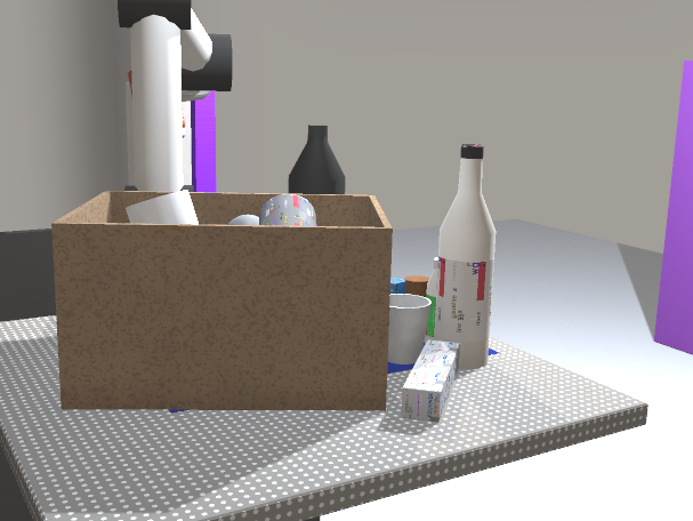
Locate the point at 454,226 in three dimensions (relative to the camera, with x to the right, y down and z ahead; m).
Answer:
(0.144, -0.045, 1.110)

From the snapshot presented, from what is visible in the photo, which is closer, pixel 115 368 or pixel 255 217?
pixel 115 368

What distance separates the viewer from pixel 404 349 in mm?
1148

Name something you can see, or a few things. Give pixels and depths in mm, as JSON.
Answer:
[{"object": "cup", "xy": [407, 327], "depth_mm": 1137}, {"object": "bottle", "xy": [466, 266], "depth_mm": 1111}, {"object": "box", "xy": [430, 381], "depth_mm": 991}]

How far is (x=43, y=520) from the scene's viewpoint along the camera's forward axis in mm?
744

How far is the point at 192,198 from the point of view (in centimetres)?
118.2

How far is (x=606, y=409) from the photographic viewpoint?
40.06 inches

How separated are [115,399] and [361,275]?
1.053 feet

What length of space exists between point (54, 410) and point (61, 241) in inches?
7.90

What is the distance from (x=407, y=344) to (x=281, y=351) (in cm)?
23.3

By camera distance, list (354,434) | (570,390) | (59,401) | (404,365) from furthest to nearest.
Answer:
(404,365) → (570,390) → (59,401) → (354,434)

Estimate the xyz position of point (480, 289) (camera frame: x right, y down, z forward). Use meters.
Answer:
(0.179, 0.039, 1.121)

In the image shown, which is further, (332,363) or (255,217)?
(255,217)

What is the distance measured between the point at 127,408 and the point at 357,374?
273mm

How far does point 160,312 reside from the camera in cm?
95.8

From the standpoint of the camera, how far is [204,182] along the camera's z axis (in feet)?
8.167

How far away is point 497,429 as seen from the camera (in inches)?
37.57

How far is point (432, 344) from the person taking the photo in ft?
3.690
